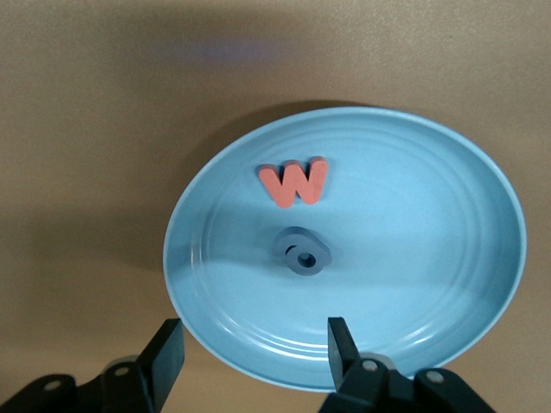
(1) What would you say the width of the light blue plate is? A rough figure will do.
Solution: about 189 millimeters
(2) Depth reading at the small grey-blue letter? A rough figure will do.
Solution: about 201 millimeters
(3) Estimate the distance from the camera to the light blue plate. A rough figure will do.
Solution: about 212 millimeters
